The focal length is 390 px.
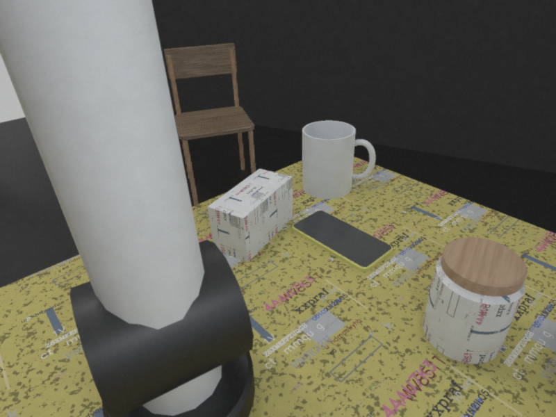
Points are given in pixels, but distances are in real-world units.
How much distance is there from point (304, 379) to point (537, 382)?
0.731 ft

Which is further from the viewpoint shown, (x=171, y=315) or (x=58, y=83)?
(x=171, y=315)

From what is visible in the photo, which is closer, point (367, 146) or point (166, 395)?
point (166, 395)

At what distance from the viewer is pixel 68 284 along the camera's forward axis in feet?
1.681

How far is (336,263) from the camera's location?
1.734 feet

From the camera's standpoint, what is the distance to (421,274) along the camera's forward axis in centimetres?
50.4

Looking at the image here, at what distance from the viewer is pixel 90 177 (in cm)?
20.8

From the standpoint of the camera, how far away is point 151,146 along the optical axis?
0.216 metres

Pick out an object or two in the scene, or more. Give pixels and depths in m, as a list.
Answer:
- mug [331,158]: 0.630 m
- box [251,213]: 0.512 m
- jar [473,299]: 0.345 m
- phone [343,240]: 0.556 m

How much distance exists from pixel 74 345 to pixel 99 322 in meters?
0.212

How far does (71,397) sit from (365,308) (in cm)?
32.1

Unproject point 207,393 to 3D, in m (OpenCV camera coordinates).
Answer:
(-0.060, 0.157, 0.330)

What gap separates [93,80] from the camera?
7.28 inches

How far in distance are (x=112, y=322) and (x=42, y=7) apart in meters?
0.189

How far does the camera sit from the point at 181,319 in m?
0.275

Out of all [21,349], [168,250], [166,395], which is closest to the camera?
[168,250]

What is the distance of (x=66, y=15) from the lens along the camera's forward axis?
0.556 ft

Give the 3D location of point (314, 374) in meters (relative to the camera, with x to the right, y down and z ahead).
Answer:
(0.036, 0.165, 0.387)
